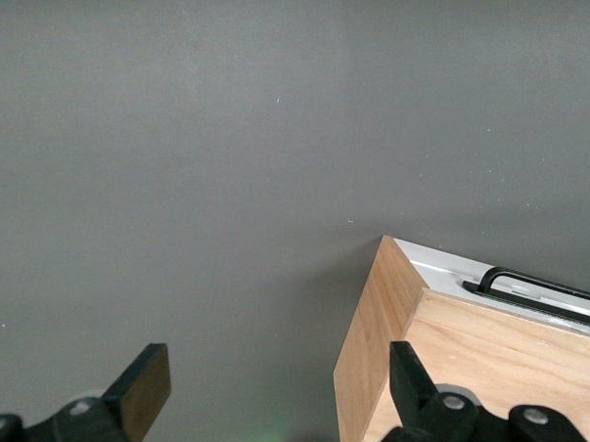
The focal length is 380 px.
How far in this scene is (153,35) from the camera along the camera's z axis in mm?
522

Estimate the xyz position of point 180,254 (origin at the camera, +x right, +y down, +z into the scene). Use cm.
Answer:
(-17.9, 5.3, 59.6)

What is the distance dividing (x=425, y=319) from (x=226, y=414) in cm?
45.1

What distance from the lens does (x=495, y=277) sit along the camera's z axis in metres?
0.424

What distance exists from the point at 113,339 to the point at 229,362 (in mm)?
196

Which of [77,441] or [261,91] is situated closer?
[77,441]

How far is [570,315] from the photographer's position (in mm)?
431

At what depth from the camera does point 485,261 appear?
1.916 ft

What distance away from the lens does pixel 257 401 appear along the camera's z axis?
0.657 metres

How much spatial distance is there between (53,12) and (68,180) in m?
0.228

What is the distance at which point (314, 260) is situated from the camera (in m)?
0.592

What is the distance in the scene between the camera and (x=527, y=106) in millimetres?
529

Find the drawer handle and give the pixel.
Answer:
(546,285)

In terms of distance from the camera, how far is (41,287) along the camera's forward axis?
2.024ft

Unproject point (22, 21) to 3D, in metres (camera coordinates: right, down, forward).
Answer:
(-0.370, -0.272, 0.524)

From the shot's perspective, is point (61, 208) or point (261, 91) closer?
point (261, 91)

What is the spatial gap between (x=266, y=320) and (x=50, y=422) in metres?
0.527

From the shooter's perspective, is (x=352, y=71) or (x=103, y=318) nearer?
(x=352, y=71)
